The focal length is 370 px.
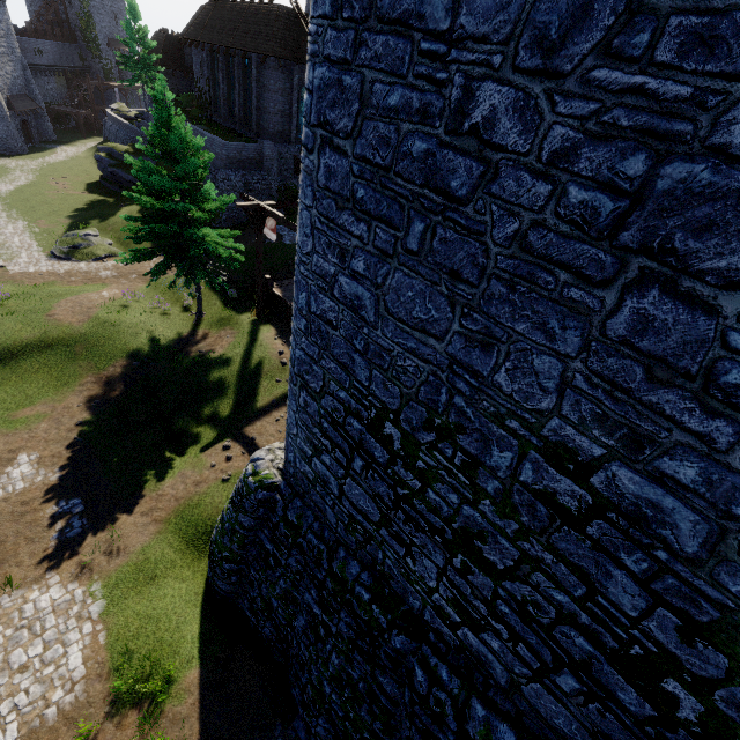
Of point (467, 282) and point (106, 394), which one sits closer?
point (467, 282)

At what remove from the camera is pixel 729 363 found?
88.7 inches

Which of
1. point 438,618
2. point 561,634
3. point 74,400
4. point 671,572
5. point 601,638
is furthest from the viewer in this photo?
point 74,400

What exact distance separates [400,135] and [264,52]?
113 ft

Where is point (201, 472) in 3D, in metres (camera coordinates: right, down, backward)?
(-6.33, 3.85, -13.93)

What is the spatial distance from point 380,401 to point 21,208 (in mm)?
42455

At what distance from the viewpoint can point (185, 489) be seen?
43.7 feet

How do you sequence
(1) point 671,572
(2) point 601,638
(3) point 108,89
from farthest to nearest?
(3) point 108,89
(2) point 601,638
(1) point 671,572

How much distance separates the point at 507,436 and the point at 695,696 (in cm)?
251

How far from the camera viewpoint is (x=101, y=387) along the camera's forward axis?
1705cm

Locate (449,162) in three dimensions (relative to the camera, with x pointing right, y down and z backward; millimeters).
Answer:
(676, -1770, -3156)

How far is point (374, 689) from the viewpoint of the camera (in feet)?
21.7

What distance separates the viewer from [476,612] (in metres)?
4.79

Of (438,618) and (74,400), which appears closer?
(438,618)

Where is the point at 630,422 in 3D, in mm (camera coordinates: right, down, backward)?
(1943, 392, -2758)

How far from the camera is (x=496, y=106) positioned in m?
2.75

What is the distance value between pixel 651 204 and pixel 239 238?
3081 centimetres

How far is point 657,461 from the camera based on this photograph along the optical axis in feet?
8.89

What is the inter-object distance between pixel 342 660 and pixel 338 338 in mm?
6396

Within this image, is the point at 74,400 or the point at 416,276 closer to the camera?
the point at 416,276

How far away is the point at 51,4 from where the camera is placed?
177 feet

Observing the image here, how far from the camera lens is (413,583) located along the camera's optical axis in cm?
570

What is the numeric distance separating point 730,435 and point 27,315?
26291 mm
